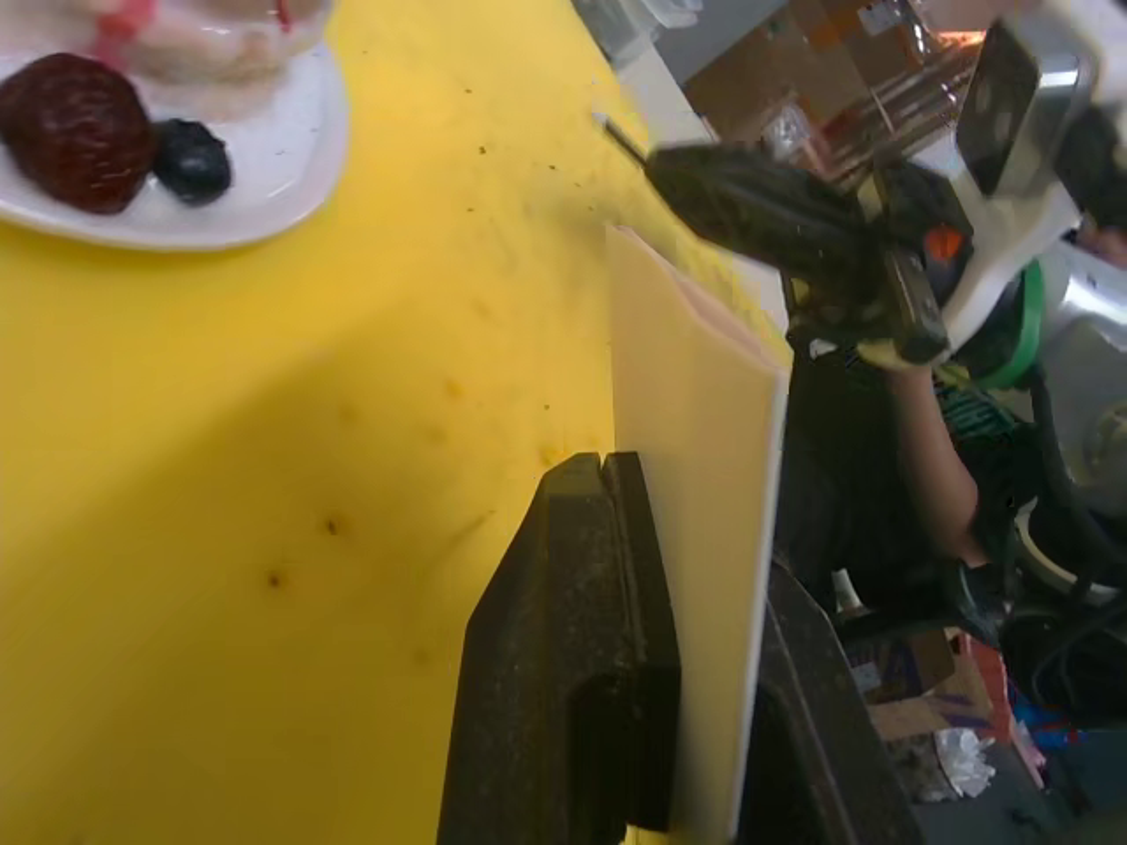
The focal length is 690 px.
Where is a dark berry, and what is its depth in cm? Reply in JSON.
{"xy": [194, 166], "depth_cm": 11.3}
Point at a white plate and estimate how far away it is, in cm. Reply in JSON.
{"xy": [287, 150], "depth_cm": 13.8}
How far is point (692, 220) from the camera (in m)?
0.225
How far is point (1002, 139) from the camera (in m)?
0.187
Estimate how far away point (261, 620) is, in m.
0.106
